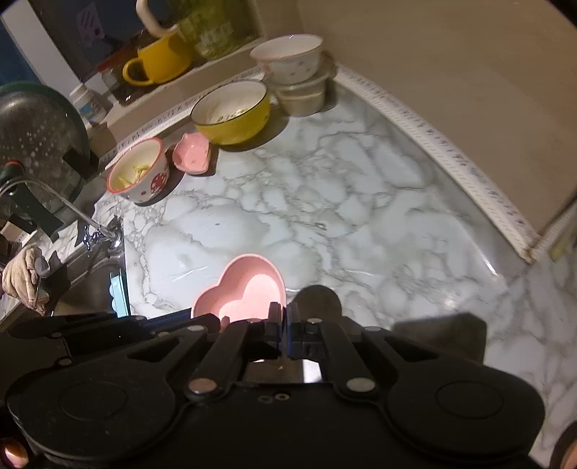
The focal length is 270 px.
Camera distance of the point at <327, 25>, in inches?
about 12 in

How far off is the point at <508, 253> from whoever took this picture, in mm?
about 203 mm

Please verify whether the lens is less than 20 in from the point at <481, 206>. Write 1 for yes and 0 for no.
1

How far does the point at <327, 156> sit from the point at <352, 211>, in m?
about 0.10 m

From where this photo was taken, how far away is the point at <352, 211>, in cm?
about 31 cm

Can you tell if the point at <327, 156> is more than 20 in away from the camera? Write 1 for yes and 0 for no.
0

